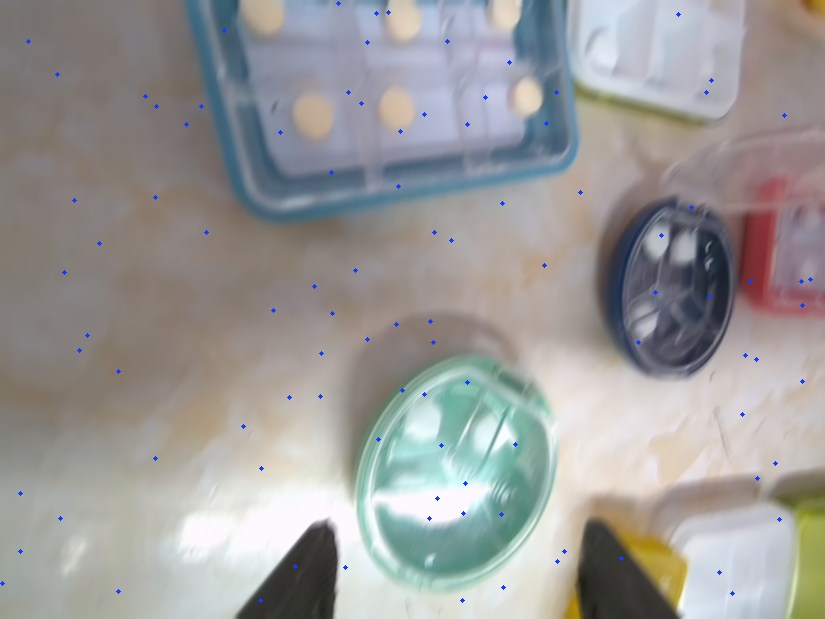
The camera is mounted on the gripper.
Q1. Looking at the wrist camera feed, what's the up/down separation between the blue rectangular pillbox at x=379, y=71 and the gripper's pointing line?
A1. Up 9 centimetres

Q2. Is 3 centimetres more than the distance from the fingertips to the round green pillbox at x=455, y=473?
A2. No

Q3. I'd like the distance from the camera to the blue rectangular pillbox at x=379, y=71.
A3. 13 centimetres

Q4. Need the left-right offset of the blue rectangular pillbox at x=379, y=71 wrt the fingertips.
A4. Left 2 centimetres

